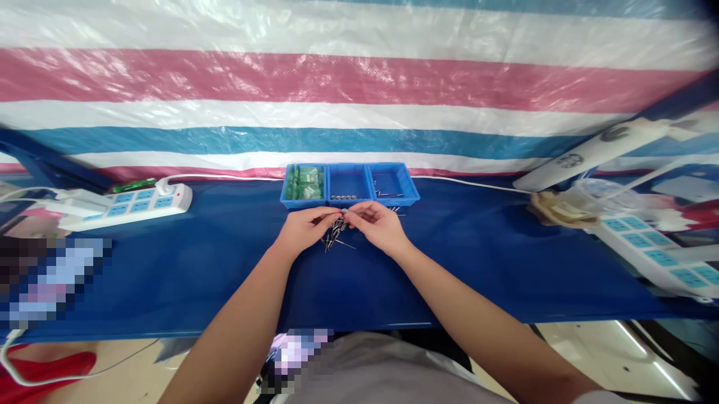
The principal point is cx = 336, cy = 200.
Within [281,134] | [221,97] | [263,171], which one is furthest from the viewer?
[263,171]

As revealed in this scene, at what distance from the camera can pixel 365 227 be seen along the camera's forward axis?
0.948ft

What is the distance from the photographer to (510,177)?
49.0 centimetres

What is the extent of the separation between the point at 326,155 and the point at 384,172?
0.168 meters

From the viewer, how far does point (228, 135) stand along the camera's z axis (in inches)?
13.83

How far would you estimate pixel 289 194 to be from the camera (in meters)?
0.393

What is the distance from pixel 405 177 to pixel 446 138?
132 millimetres

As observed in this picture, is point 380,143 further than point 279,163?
No

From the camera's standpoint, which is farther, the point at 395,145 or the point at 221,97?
the point at 395,145

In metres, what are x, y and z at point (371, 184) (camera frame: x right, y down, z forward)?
(0.078, -0.046, 0.393)

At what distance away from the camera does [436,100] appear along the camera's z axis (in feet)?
1.006

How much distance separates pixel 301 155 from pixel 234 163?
0.524 ft

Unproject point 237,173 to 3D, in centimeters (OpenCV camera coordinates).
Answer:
(-25.0, -9.0, 45.1)

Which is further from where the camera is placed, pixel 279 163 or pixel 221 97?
pixel 279 163

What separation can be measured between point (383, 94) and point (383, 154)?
165mm

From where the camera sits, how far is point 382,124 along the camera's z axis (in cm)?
34.7

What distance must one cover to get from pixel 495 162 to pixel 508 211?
0.181 metres

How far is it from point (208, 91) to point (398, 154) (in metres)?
0.389

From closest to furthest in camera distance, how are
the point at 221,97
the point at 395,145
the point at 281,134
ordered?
the point at 221,97
the point at 281,134
the point at 395,145

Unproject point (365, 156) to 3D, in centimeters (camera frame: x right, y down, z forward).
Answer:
(7.2, -14.1, 42.9)

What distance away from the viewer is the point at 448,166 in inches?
18.18

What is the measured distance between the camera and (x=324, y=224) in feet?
1.026

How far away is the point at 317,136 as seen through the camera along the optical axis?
1.207 feet
